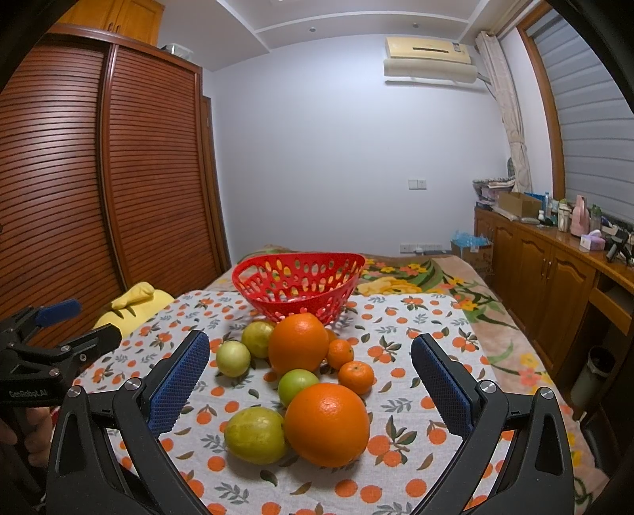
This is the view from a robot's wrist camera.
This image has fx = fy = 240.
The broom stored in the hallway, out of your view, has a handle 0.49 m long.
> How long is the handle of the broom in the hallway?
The broom's handle is 0.49 m long.
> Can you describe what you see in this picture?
A gripper is open in front of a group of orange and green fruits and a red basket on a patterned cloth, in a room with wooden cabinets and a white wall.
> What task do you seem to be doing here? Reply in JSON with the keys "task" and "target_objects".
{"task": "picking up fruit, perhaps to put it in the basket", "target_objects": ["orange fruits", "green fruits"]}
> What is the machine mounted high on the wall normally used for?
Cooling or heating the room
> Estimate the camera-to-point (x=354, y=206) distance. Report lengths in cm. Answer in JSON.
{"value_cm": 219.6}
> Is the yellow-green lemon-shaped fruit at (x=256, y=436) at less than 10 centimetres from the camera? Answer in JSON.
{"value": false}
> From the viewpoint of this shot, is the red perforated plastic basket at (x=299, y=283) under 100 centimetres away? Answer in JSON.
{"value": true}
